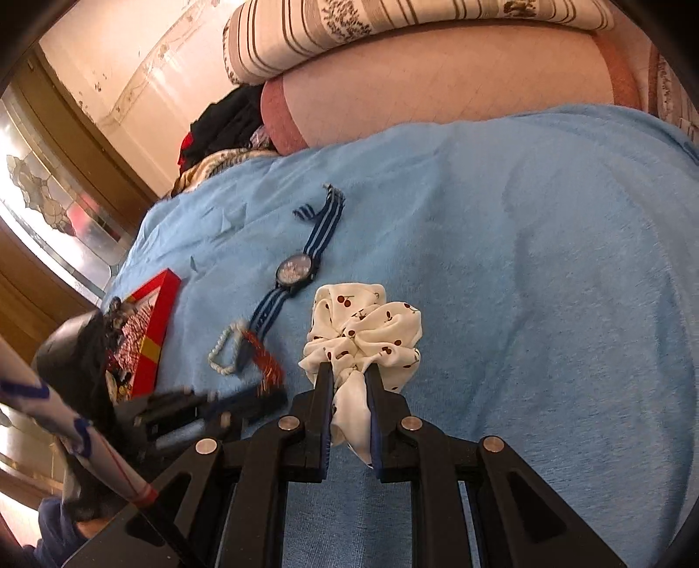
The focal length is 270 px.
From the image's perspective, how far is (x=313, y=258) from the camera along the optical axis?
0.251m

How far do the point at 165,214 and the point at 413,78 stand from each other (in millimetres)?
670

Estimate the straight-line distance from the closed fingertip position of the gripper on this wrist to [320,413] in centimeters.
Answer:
4.5

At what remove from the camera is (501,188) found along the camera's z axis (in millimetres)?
207

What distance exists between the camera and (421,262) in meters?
0.199

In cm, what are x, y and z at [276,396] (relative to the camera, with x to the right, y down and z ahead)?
(-4.8, 6.6, 17.5)

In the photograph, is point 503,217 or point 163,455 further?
point 503,217

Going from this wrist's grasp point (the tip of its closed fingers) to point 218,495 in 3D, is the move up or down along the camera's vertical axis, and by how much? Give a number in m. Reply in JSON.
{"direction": "down", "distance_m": 0.017}

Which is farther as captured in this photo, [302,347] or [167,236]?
[167,236]

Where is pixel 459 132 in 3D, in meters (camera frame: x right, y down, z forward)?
(0.160, -0.235, 0.294)

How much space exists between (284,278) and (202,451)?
19.7 centimetres

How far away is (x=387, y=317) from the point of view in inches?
4.99

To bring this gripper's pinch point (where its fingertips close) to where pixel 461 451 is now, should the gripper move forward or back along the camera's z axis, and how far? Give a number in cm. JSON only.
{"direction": "back", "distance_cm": 6.3}

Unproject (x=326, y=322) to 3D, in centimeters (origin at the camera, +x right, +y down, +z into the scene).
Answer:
(-0.9, 1.0, 13.3)

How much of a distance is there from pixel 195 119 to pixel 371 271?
3.267ft

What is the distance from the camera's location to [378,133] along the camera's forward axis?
394 mm

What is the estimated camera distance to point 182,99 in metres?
0.622

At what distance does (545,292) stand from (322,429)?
0.164 m

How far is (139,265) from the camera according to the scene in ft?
1.731

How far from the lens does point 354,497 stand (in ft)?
0.413

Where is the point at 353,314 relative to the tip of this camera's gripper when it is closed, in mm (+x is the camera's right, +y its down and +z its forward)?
(3, -30, 1)

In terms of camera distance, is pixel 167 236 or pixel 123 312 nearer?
pixel 123 312

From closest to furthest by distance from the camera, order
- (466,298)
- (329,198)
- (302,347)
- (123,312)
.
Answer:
(466,298) < (302,347) < (329,198) < (123,312)

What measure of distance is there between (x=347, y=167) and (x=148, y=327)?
33.9 centimetres

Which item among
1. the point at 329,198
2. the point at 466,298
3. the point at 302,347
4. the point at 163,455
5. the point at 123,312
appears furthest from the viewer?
the point at 123,312

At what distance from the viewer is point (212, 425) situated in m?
0.141

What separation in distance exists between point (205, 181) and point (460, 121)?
576 millimetres
